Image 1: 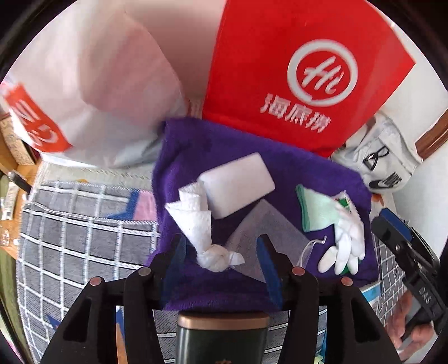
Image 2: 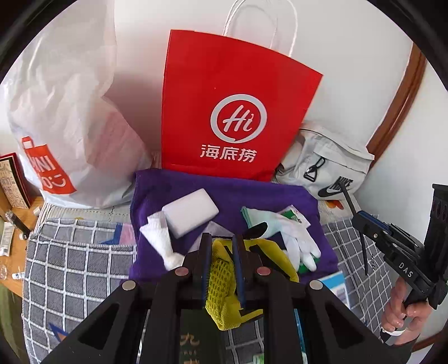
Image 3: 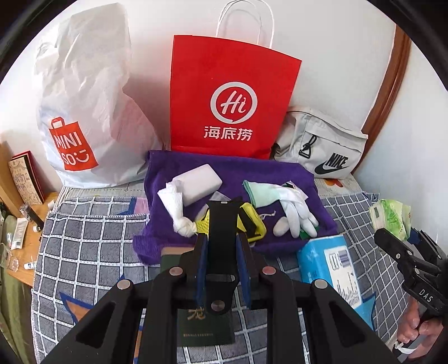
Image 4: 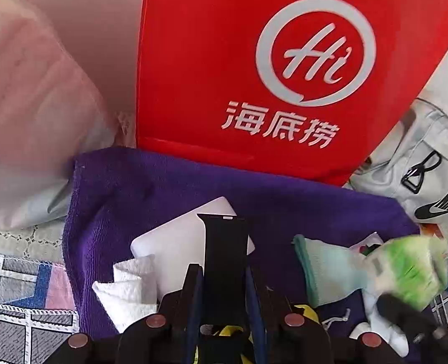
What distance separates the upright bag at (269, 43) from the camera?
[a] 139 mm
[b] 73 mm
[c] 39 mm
a
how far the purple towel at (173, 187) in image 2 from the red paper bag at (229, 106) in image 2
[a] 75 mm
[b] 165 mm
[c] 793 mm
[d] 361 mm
b
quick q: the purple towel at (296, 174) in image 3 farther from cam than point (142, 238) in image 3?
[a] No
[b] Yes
b
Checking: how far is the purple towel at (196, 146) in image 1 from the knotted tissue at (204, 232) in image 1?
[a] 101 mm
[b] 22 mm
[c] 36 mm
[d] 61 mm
a
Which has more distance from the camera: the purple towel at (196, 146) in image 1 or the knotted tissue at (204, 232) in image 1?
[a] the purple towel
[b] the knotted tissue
a
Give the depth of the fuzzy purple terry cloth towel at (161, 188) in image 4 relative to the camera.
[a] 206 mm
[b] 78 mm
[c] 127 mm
a
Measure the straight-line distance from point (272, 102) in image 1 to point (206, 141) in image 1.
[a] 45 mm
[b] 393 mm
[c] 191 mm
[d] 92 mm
d
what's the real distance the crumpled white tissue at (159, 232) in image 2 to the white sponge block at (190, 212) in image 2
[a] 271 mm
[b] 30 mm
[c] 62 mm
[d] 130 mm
c
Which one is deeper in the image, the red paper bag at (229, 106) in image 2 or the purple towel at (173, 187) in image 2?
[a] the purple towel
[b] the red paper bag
a
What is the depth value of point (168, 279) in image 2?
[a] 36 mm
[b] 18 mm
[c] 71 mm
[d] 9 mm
c
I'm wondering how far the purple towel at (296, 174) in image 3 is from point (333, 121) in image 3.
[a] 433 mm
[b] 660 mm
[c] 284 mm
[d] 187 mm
d
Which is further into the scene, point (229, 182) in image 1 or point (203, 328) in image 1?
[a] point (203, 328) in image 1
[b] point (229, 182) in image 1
b
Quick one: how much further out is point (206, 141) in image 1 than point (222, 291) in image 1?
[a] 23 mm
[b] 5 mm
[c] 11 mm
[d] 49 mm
d
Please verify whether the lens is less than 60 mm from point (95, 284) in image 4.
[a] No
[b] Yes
a
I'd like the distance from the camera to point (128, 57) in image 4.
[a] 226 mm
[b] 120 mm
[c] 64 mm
a
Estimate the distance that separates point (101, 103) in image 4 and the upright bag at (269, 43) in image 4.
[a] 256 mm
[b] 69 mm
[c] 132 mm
c
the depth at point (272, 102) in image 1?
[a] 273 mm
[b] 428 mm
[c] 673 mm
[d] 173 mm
d
